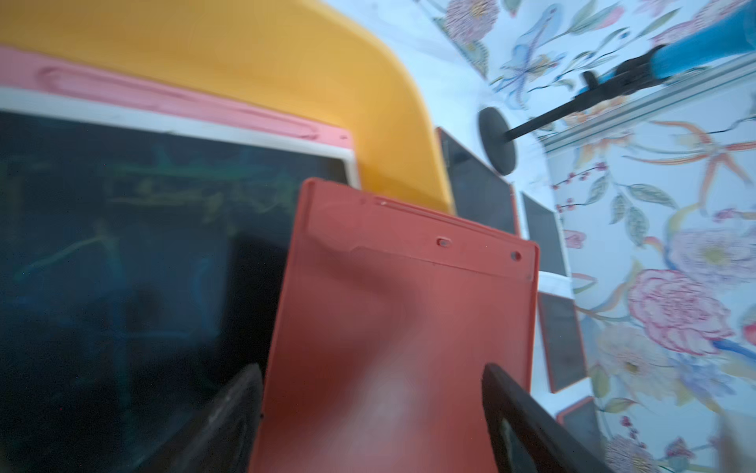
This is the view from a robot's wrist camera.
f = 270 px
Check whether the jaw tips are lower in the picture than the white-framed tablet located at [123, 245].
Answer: yes
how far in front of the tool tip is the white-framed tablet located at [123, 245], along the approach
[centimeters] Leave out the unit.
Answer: 3.0
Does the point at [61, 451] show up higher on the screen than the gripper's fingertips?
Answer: no
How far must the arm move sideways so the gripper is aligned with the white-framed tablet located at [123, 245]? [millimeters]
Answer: 102 left
